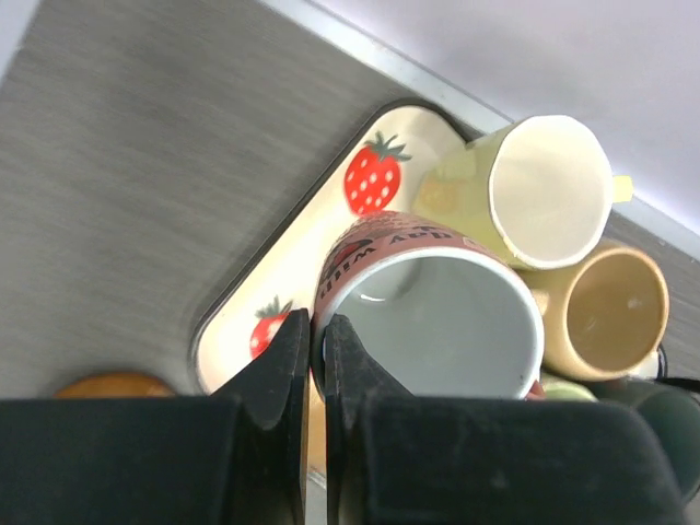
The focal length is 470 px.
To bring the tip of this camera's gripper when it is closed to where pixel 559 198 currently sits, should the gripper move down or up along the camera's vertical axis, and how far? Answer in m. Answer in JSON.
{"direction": "up", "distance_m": 0.055}

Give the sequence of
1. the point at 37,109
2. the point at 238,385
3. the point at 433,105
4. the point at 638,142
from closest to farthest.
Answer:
the point at 238,385 → the point at 37,109 → the point at 433,105 → the point at 638,142

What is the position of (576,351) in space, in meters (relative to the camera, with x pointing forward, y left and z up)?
(0.330, -0.155, -0.061)

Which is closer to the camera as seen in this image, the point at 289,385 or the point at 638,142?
the point at 289,385

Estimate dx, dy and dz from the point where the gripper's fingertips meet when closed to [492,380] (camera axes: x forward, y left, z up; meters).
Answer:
(0.002, -0.056, -0.018)

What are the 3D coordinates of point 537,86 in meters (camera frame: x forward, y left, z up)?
(0.348, -0.135, 0.127)

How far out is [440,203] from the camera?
0.307 meters

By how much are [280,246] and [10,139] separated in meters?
0.179

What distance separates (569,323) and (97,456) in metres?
0.367

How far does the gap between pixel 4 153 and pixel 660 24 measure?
38.4cm

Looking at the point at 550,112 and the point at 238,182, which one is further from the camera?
the point at 550,112

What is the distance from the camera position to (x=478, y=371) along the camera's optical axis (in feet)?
0.512

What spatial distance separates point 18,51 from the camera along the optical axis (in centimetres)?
27.4

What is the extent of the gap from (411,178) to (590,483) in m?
0.335

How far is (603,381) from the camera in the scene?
0.323 meters

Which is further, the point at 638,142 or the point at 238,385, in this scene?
the point at 638,142

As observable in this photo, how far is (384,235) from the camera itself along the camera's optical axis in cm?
14.1

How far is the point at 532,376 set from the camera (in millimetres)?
141

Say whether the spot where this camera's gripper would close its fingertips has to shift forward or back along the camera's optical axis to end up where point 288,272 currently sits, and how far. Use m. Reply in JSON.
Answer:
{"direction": "forward", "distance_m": 0.180}

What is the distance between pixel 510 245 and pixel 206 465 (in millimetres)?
236

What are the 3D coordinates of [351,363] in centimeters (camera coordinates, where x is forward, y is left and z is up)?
(9.8, 0.0, -2.1)

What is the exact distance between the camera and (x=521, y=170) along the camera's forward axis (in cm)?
26.5

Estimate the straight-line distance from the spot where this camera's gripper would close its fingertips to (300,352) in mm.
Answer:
44

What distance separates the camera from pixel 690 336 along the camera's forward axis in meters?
0.462

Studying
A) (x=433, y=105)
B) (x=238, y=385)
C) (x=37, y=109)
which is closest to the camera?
(x=238, y=385)

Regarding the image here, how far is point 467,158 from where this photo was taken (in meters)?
0.283

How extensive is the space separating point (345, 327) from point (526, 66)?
11.21 inches
